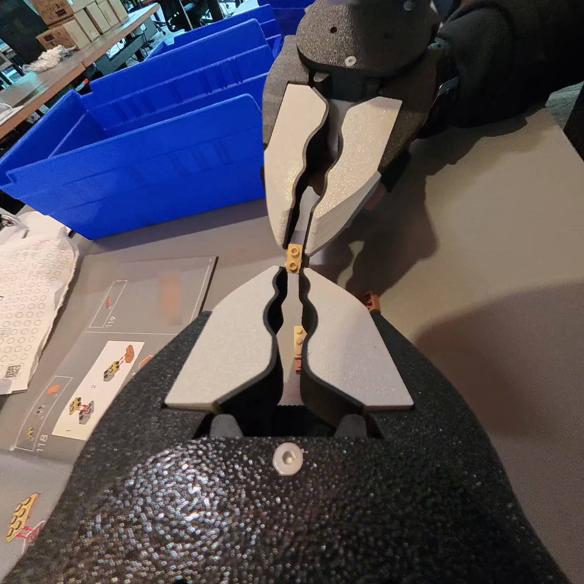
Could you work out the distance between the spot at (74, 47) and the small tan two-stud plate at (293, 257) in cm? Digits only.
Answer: 287.1
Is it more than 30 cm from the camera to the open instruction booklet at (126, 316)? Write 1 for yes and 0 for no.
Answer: 0
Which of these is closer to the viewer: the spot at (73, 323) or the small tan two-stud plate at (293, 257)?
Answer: small tan two-stud plate at (293, 257)
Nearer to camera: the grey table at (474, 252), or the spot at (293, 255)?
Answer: spot at (293, 255)
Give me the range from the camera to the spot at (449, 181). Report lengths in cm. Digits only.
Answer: 23.0
